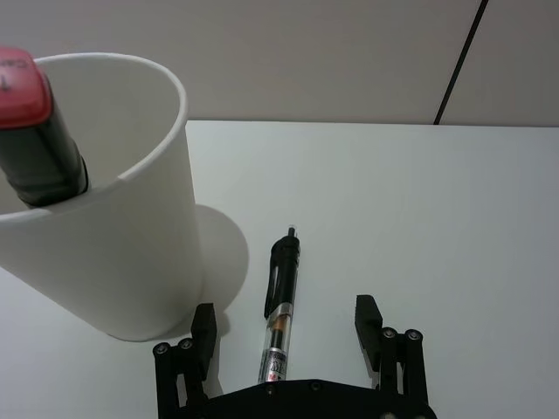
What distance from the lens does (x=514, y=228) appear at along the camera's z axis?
0.209 m

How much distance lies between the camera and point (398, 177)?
0.803ft

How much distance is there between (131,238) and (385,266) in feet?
0.467

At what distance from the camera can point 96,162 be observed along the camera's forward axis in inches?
6.13

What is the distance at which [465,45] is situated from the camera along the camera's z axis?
9.92 inches

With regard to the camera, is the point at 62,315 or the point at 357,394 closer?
the point at 357,394

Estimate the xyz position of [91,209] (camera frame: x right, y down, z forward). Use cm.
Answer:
(-4.6, 0.0, 8.4)

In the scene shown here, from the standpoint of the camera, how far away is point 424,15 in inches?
9.29

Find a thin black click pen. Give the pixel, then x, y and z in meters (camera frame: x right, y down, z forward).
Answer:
(281,305), at (0.002, 0.048, 0.171)

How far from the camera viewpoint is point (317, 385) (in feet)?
0.351

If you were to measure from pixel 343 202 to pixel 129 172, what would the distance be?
0.546 feet

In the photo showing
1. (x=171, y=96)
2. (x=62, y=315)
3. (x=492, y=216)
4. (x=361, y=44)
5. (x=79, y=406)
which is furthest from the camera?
(x=361, y=44)

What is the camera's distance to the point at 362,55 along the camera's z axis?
0.258 metres

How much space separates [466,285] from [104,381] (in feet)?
0.634

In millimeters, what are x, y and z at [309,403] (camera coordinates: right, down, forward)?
(10, 60, 106)

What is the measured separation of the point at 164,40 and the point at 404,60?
0.180m

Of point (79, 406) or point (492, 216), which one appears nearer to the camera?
point (79, 406)

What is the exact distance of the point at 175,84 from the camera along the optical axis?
0.122m
